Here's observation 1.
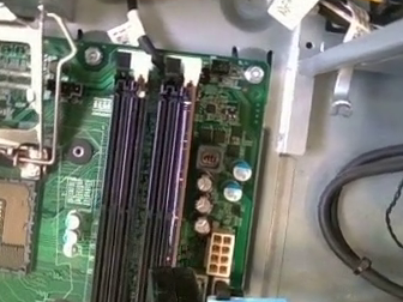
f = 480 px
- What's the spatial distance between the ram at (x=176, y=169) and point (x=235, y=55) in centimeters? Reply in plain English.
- About 6.3 centimetres apart.
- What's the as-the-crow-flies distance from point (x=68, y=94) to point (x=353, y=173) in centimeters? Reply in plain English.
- approx 13.4 centimetres
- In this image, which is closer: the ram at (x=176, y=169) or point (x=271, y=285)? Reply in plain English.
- Going with the ram at (x=176, y=169).
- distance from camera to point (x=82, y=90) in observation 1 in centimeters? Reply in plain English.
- Depth: 20.7 centimetres.
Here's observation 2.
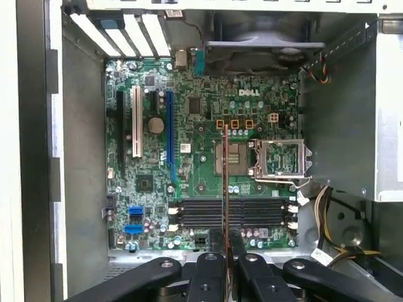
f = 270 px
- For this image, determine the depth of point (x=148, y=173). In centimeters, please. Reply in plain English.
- I'd estimate 34.8 centimetres.
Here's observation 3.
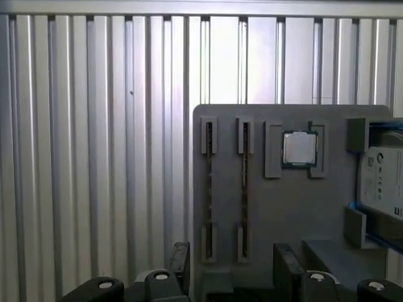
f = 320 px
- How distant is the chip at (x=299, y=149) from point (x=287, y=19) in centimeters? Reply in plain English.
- Roughly 13.7 centimetres in a straight line.
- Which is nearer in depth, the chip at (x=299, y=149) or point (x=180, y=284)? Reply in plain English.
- Point (x=180, y=284) sits closer.
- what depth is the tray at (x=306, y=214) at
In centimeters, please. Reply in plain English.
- 33.2 centimetres.
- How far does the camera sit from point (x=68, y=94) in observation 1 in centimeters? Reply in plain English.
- Roughly 19.8 centimetres from the viewpoint.
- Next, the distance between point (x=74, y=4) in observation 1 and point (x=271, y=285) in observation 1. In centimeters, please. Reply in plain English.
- Around 16.5 centimetres.
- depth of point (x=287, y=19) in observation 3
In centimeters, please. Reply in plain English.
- Approximately 32.8 centimetres.
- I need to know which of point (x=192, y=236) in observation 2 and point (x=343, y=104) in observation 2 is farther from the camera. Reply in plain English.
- I think point (x=192, y=236) in observation 2.
